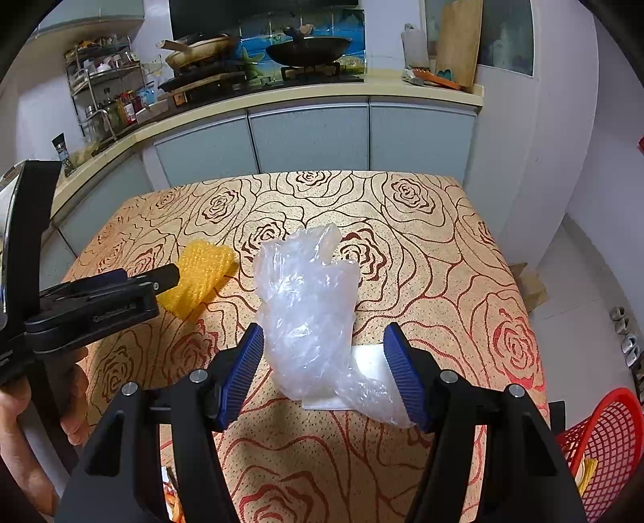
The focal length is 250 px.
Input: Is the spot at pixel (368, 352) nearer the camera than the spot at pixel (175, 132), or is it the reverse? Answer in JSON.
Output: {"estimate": "spot at pixel (368, 352)"}
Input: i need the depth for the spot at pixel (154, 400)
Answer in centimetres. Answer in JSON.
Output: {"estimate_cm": 6.2}
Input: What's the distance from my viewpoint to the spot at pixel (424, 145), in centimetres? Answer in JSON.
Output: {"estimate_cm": 68.5}
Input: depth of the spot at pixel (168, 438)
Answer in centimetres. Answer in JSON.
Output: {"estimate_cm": 12.2}
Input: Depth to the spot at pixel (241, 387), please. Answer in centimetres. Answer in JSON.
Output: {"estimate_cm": 8.3}
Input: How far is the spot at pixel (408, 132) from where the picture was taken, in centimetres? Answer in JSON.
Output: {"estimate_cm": 65.5}
